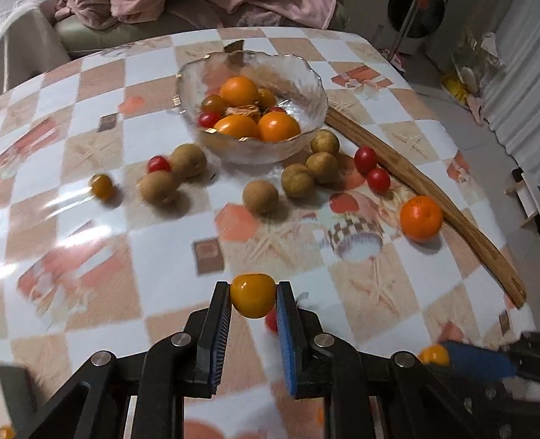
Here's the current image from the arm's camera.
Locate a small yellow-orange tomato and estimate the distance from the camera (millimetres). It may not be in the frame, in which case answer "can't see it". 253,295, 110 mm
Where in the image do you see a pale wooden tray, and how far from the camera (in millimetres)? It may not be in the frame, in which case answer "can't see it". can't see it
